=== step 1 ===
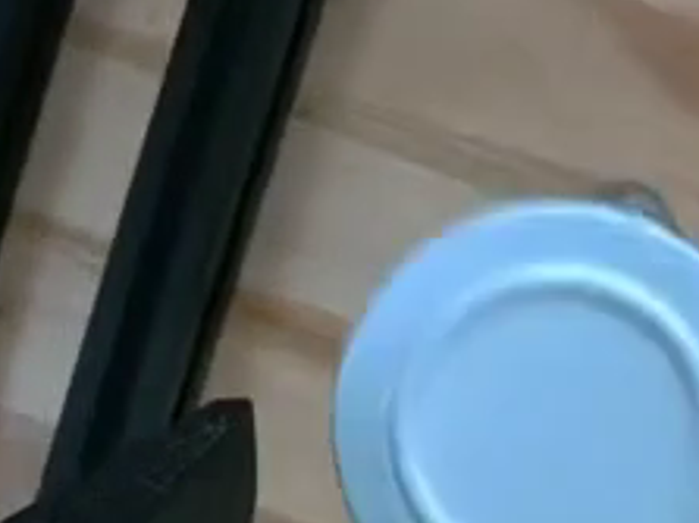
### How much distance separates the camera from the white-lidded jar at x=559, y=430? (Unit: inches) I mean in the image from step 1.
4

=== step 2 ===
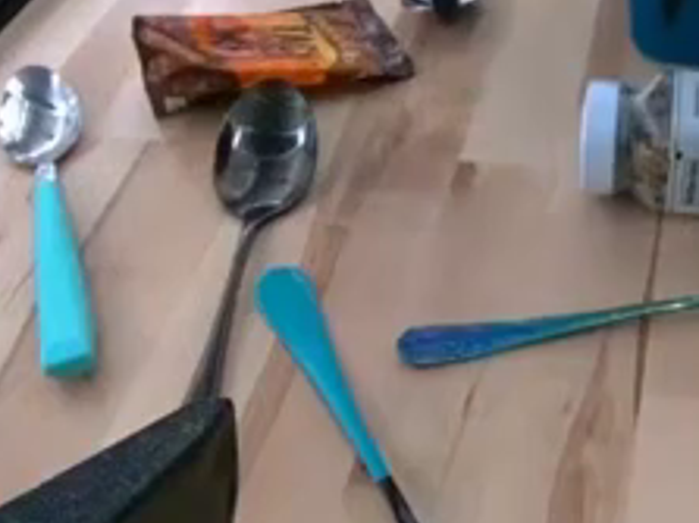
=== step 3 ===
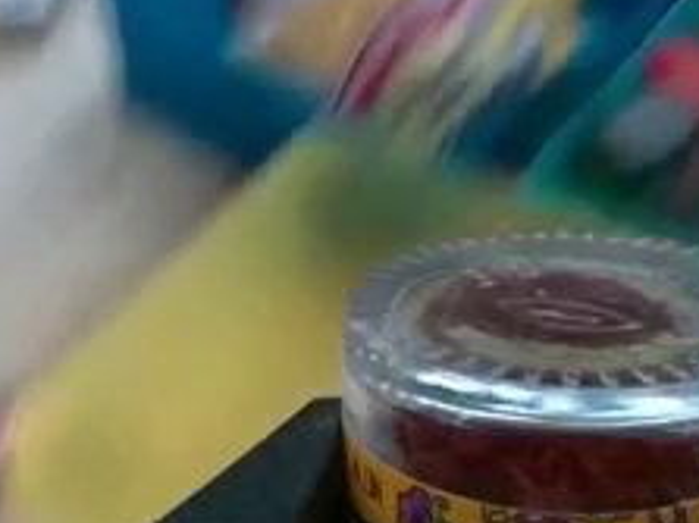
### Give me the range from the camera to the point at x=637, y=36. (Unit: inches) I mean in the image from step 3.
18

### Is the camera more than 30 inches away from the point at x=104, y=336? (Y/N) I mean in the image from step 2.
N.

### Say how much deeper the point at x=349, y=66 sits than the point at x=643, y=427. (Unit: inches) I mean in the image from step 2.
6

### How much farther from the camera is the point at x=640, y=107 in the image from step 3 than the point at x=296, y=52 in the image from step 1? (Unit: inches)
8

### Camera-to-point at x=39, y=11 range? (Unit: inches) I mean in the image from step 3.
20

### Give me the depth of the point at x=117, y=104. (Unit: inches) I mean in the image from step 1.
9

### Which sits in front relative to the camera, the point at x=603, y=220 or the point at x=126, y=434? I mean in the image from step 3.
point at x=126, y=434

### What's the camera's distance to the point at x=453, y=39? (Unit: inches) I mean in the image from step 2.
20

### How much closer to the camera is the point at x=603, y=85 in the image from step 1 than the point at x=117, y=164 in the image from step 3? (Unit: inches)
10

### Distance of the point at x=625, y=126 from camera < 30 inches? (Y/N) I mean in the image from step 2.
Y.

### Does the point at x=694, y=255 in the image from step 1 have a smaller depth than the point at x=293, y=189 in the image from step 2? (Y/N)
Y.

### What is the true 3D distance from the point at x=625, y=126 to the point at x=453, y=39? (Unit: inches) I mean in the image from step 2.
6

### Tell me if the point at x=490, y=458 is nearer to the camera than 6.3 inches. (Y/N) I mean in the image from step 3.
Y.

